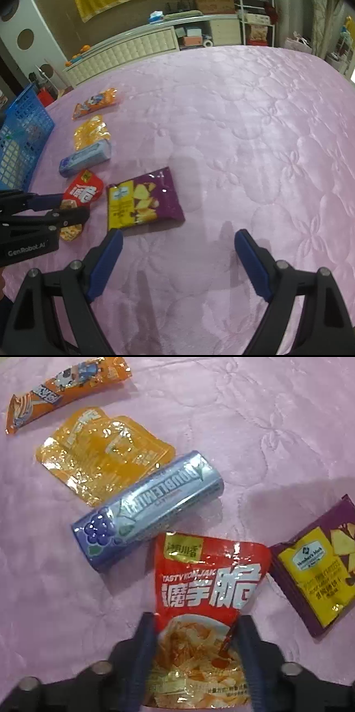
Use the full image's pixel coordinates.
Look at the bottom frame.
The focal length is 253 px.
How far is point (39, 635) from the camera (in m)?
0.11
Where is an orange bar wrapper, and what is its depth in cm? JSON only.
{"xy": [68, 390], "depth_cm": 13.5}
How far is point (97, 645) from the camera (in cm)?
11.5
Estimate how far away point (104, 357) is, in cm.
13.5
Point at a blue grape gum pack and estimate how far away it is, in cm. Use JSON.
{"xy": [151, 508], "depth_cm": 11.4}
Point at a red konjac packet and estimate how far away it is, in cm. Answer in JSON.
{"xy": [208, 584], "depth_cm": 11.1}
